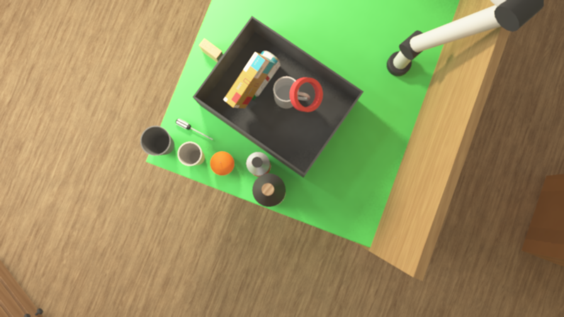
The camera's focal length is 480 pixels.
1. please estimate depth for the box at (211,50)
(Unit: feet) Return JSON.
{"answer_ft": 4.8}
2. please estimate depth for the cup at (157,141)
(Unit: feet) Return JSON.
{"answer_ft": 4.9}
3. please estimate depth for the bottle at (269,190)
(Unit: feet) Return JSON.
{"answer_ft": 3.9}
4. please estimate depth for the point at (508,295)
(Unit: feet) Return JSON.
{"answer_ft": 6.7}
5. please estimate depth for the point at (250,205)
(Unit: feet) Return JSON.
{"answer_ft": 6.9}
6. please estimate depth for the point at (186,183)
(Unit: feet) Return JSON.
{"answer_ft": 6.9}
